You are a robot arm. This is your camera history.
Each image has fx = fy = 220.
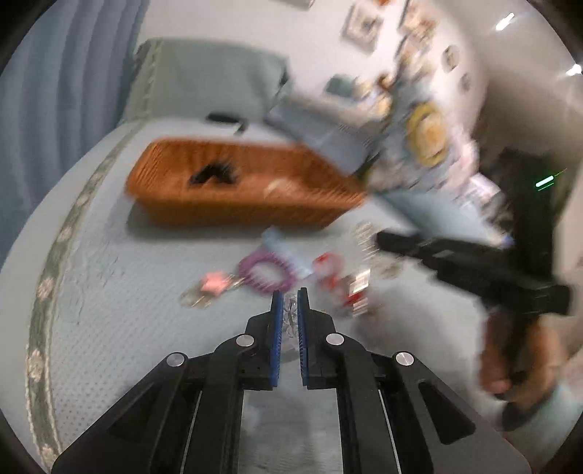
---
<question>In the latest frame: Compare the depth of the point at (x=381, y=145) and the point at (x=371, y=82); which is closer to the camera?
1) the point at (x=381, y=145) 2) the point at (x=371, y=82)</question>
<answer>1</answer>
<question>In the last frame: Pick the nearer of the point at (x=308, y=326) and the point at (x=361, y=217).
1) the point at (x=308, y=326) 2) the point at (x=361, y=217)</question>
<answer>1</answer>
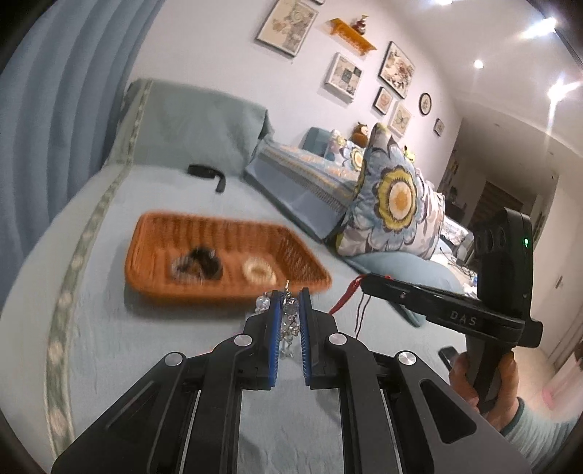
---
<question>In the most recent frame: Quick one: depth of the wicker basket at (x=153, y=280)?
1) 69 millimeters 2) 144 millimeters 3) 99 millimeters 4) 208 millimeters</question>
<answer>4</answer>
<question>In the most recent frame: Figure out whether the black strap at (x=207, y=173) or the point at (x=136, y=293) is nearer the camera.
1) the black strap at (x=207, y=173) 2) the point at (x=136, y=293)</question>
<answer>2</answer>
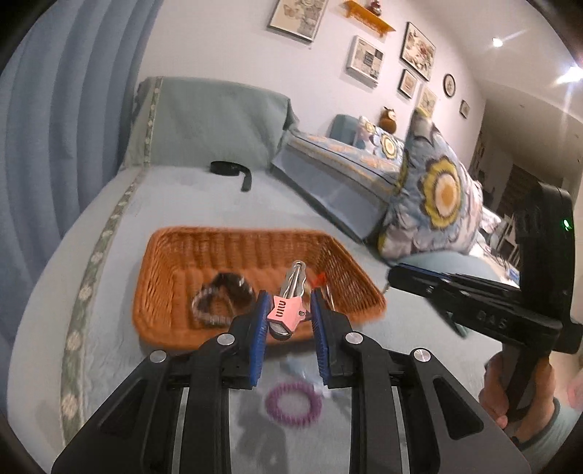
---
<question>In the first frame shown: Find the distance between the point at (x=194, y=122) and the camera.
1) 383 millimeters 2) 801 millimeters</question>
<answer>2</answer>
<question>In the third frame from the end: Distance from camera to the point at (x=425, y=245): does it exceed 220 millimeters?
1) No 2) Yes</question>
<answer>1</answer>
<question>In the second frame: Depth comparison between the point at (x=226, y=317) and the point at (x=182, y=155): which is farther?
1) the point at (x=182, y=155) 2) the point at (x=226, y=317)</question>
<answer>1</answer>
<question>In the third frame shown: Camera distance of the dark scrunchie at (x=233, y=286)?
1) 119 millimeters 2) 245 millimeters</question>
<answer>2</answer>
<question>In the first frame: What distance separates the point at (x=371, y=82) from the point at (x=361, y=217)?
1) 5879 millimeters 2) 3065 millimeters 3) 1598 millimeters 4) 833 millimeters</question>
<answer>3</answer>
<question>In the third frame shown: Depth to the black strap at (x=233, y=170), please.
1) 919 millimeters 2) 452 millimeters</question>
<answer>1</answer>
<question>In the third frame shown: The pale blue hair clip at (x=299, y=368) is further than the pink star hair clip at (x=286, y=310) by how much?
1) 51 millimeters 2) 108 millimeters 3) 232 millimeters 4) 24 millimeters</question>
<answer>2</answer>
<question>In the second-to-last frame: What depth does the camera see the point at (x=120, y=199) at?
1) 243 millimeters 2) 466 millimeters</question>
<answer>2</answer>
